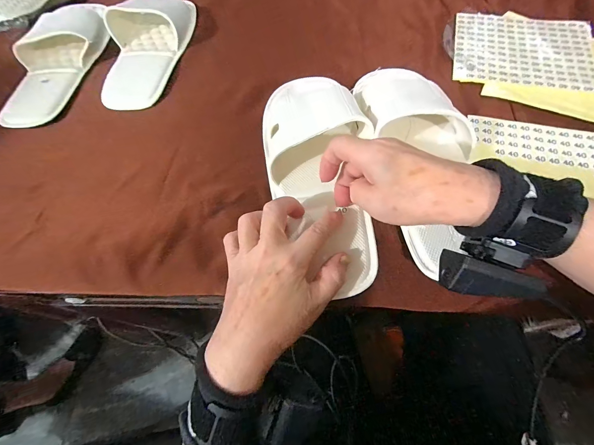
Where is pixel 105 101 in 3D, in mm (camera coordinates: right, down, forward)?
(-268, -169, 412)

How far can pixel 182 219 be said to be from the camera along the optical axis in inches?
12.77

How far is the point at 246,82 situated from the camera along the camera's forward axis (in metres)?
0.413

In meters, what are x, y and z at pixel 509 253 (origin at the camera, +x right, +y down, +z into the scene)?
(0.150, 0.022, 0.197)

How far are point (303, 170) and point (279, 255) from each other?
122 mm

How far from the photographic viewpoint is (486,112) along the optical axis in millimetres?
341

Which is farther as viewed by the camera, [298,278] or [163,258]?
[163,258]

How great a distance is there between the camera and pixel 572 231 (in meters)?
0.166

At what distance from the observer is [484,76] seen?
367 mm

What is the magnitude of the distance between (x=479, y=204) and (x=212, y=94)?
1.214 ft

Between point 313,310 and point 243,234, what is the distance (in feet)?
0.289

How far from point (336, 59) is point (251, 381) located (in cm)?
42.2

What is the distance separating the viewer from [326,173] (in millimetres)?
262

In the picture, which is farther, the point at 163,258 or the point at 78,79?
the point at 78,79

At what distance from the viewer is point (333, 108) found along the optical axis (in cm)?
29.5

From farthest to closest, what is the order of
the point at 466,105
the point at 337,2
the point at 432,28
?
the point at 337,2, the point at 432,28, the point at 466,105

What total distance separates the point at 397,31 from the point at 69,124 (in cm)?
49.5

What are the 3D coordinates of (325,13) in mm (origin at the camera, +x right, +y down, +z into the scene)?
(49, -354, 478)

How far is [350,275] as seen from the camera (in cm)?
26.0

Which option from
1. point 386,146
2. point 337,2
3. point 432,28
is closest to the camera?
point 386,146

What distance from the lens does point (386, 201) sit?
20.6 cm

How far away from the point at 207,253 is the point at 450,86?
369 mm
